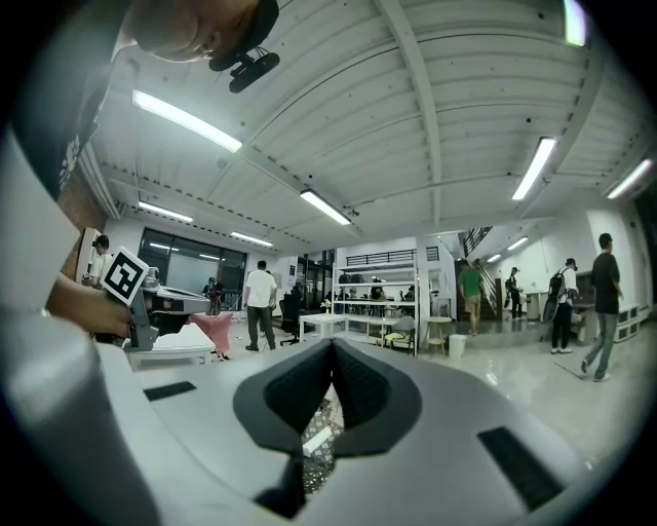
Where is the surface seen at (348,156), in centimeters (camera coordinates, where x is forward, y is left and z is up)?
(173.6, -21.0, 135.7)

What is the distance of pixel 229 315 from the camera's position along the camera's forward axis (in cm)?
181.8

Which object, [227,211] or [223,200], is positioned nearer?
[223,200]

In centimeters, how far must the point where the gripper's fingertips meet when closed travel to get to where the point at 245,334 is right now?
434.3

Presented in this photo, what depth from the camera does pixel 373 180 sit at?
213.9cm

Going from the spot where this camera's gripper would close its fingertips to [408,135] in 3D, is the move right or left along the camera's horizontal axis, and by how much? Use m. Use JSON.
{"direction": "right", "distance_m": 0.851}

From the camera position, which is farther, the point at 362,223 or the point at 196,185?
the point at 362,223

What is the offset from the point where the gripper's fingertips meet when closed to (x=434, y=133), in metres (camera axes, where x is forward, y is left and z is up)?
(0.959, -0.999, 1.315)

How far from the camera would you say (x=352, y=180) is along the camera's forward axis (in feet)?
7.12

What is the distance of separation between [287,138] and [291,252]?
3802 millimetres

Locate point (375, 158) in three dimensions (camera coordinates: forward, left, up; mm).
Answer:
(1734, -555, 1347)

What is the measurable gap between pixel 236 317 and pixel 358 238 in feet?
15.25

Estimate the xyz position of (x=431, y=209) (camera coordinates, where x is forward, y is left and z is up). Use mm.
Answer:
(2733, -2017, 1105)

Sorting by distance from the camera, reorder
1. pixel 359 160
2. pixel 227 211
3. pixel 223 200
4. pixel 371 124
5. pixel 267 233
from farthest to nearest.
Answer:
pixel 267 233 > pixel 227 211 > pixel 223 200 > pixel 359 160 > pixel 371 124

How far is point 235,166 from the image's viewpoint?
179.8 cm

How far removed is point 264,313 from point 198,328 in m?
1.46

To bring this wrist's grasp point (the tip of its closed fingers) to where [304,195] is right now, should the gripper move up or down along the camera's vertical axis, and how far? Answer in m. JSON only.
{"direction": "up", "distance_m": 0.991}

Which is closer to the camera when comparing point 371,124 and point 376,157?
point 371,124

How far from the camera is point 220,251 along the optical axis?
15.092 feet

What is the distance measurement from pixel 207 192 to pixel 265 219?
1.41 metres

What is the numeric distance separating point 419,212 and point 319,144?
7.902ft

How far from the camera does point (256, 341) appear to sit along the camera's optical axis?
2.53 meters

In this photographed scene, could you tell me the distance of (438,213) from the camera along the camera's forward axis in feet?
8.15

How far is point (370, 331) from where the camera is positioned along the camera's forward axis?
9.064ft

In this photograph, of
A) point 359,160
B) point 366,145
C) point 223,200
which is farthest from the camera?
point 223,200

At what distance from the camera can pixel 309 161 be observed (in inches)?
71.88

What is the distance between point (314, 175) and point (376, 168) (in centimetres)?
88.3
